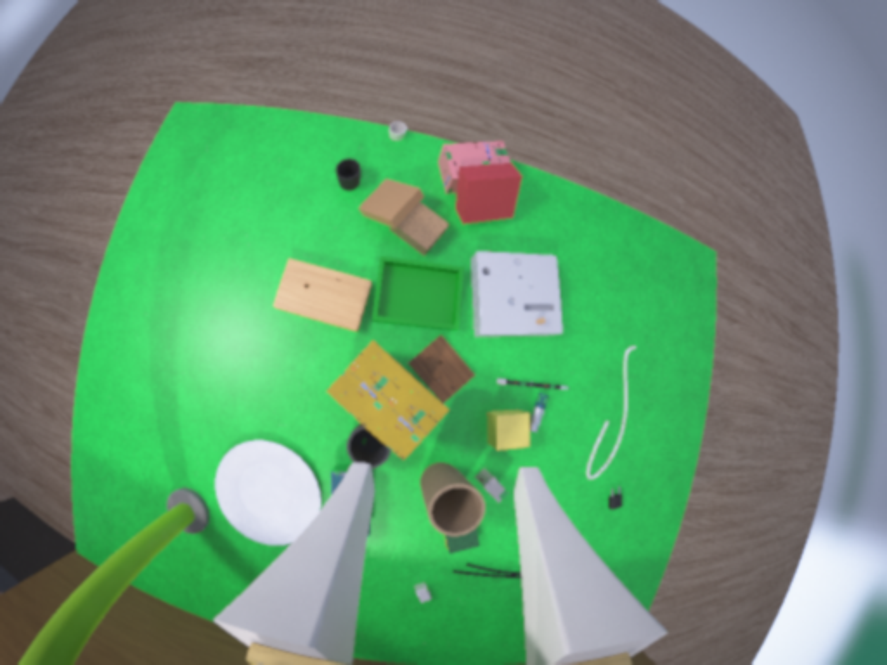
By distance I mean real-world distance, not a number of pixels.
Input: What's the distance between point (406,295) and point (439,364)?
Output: 133 millimetres
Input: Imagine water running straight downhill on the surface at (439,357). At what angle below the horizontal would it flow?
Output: 1°
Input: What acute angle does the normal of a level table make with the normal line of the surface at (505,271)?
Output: 1°
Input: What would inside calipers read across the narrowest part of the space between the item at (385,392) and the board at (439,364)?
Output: 14 millimetres
